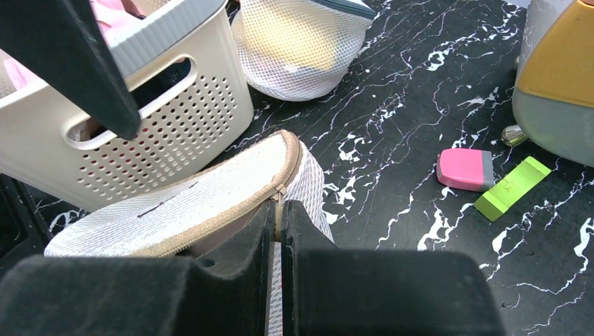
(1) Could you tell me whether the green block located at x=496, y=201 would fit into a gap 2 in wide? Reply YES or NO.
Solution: YES
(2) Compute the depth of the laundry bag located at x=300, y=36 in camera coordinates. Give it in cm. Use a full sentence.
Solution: Relative to the camera, the laundry bag located at x=300, y=36 sits at a depth of 34.9 cm.
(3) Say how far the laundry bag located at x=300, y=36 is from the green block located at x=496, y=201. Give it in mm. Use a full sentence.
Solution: The vector from the laundry bag located at x=300, y=36 to the green block located at x=496, y=201 has a length of 272 mm.
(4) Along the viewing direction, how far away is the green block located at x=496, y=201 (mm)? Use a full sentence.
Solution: The green block located at x=496, y=201 lies at roughly 297 mm from the camera.
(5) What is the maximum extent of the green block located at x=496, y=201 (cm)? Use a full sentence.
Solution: A ruler laid along the green block located at x=496, y=201 would read about 7.8 cm.
